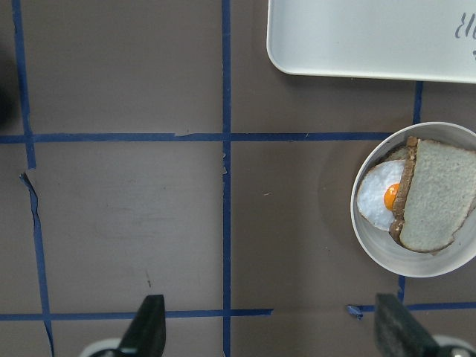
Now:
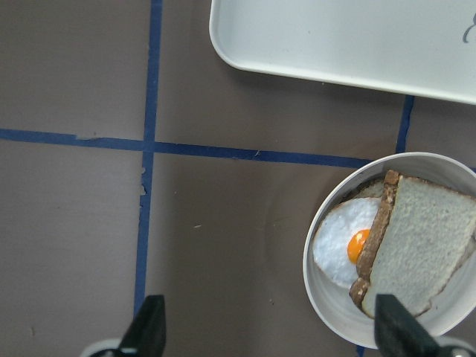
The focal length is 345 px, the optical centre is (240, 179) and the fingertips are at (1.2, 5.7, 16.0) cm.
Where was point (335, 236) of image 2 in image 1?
[373, 190]
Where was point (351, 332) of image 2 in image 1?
[393, 265]
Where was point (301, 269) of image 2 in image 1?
[350, 220]
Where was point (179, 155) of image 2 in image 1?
[249, 141]
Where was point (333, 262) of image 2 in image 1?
[374, 211]
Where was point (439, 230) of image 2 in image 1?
[454, 179]
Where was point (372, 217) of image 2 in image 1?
[400, 174]
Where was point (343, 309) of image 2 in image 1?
[384, 250]
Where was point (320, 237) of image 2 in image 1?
[362, 193]
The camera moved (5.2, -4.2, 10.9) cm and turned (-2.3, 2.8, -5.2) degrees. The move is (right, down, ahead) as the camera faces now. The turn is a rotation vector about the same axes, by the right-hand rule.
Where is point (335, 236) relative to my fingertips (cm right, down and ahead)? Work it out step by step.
Match in image 1: (373, 190)
Lens distortion: small
Without the rotation = (373, 190) rotated by (2.3, -2.8, 5.2) degrees = (353, 187)
Shift in y = 187 - 236 = -49 px
Pixels from centre = 187 - 179 = 8 px
Depth = (focal length * move down - pixels from centre * move ahead) / shift = (345 * (-4.2) - 8 * 10.9) / (-49) = (-1449 - 87.2) / (-49) = -1536.2 / (-49) = 31.4 cm
Right of the camera = (x - centre x) * depth / focal length = (335 - 240) * 31.4 / 345 = 8.6 cm
Down from the camera = (y - centre y) * depth / focal length = (236 - 179) * 31.4 / 345 = 5.2 cm
Offset = (right, down, depth) - fingertips = (8.6, 5.2, 31.4) - (1.2, 5.7, 16.0) = (7.4, -0.5, 15.4) cm
Between the fingers? no
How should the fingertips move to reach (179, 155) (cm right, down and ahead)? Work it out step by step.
Match in image 1: (249, 141)
Lens distortion: small
Without the rotation = (249, 141) rotated by (2.3, -2.8, 5.2) degrees = (236, 127)
Shift in x = 236 - 179 = 57 px
Pixels from centre = 236 - 240 = -4 px
Depth = (focal length * move right - pixels from centre * move ahead) / shift = (345 * 5.2 - (-4) * 10.9) / 57 = (1794 - (-43.6)) / 57 = 1837.6 / 57 = 32.2 cm
Right of the camera = (x - centre x) * depth / focal length = (179 - 240) * 32.2 / 345 = -5.7 cm
Down from the camera = (y - centre y) * depth / focal length = (155 - 179) * 32.2 / 345 = -2.2 cm
Offset = (right, down, depth) - fingertips = (-5.7, -2.2, 32.2) - (1.2, 5.7, 16.0) = (-6.9, -7.9, 16.2) cm
Between the fingers? no
